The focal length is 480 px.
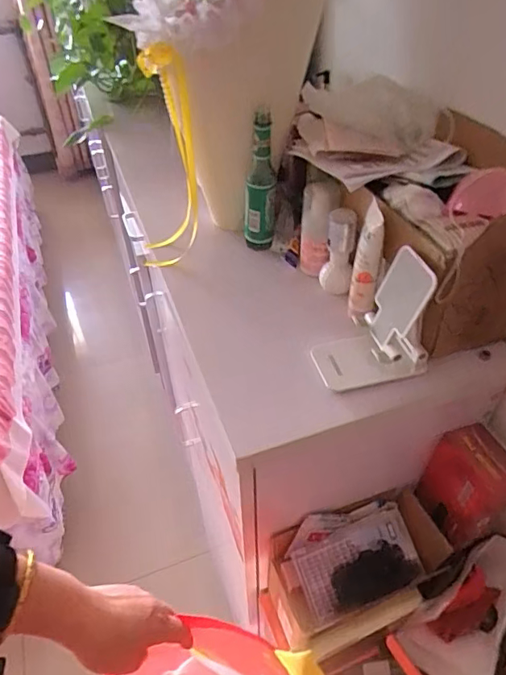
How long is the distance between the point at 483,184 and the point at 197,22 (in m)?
0.350

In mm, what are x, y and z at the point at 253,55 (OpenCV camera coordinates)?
(1, -386, 663)

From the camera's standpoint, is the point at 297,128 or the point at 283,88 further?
the point at 283,88

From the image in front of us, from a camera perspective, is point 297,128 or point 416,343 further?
point 297,128

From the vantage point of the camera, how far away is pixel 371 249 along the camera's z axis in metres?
0.494

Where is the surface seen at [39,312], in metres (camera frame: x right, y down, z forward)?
(-0.722, -0.086, 1.632)

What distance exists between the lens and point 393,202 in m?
0.493

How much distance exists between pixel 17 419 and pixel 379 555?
2.613 feet

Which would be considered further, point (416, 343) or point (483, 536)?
point (483, 536)

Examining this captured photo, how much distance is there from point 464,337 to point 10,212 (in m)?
1.603

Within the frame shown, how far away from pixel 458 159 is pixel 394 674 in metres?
0.581

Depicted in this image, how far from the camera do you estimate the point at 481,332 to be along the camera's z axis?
1.652 feet

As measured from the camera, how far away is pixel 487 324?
0.497 m

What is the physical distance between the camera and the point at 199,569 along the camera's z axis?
124.6 centimetres

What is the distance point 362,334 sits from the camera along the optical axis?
50.3 cm

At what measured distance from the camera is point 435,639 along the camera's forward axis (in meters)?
0.563

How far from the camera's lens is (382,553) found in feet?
1.838

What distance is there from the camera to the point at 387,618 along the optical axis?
535 millimetres

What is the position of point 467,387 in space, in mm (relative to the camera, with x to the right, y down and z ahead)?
(228, 53, 514)

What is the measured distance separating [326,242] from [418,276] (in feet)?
0.574

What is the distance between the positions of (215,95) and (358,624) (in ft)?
2.433

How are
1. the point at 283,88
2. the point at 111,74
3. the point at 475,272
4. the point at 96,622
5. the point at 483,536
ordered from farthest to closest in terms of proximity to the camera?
1. the point at 111,74
2. the point at 283,88
3. the point at 483,536
4. the point at 475,272
5. the point at 96,622

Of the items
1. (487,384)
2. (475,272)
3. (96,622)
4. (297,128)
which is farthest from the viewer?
(297,128)
